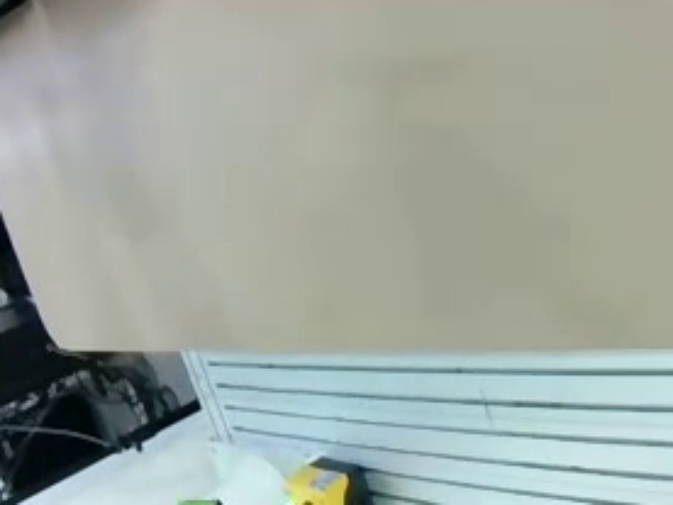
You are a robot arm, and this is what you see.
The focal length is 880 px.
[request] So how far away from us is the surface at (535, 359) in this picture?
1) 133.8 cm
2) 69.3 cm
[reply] 2
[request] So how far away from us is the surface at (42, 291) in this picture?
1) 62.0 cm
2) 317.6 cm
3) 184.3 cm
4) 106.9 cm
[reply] 4
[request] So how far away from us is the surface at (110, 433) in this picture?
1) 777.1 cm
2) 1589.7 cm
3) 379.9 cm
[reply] 3
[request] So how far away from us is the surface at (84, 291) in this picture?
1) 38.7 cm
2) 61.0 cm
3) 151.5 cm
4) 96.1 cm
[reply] 4
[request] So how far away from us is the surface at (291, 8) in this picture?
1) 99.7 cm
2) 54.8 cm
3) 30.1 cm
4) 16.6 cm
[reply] 2
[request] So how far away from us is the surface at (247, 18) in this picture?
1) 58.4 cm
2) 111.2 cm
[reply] 1
